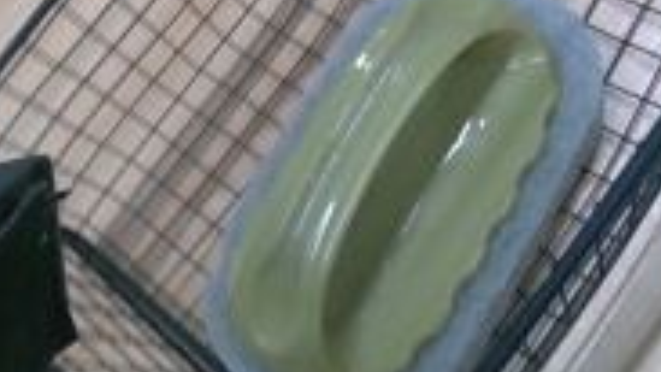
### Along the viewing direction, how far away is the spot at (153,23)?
11.3 in

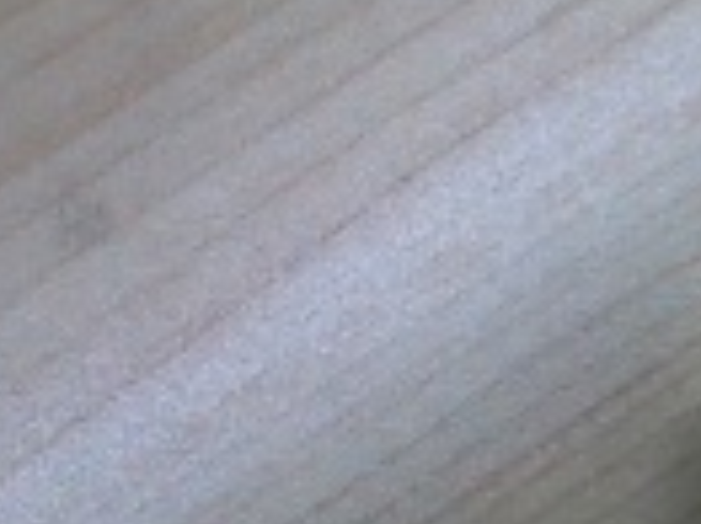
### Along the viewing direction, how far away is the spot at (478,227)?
4.5 in

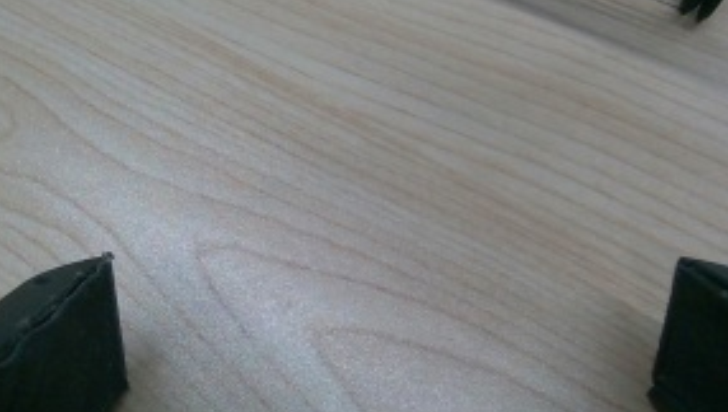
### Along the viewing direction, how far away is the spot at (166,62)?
5.2 in

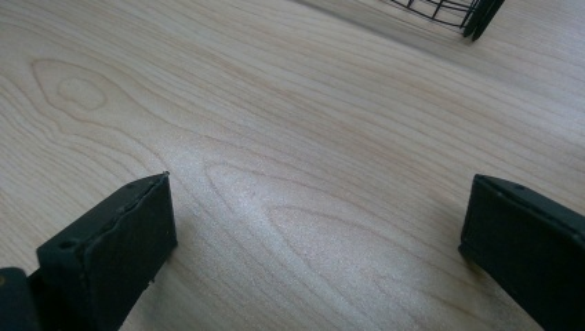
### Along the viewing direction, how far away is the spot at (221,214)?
3.9 in

